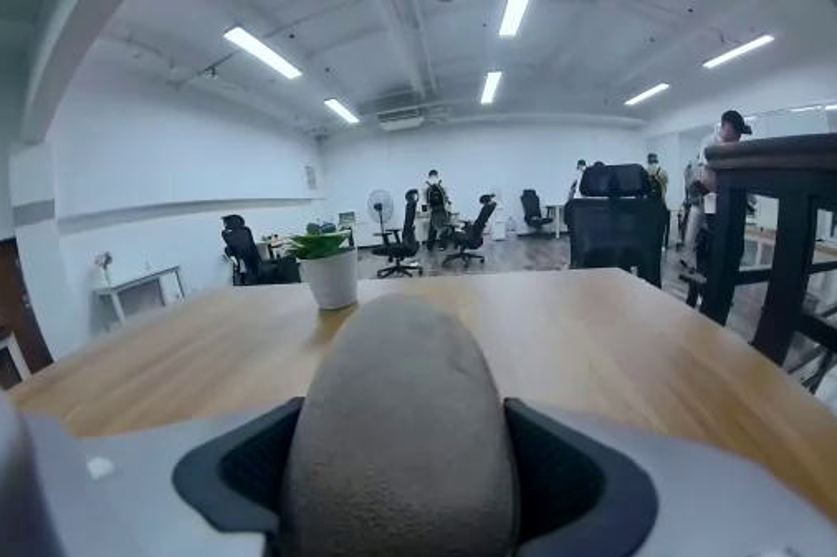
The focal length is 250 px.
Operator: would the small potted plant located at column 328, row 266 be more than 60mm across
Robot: Yes.
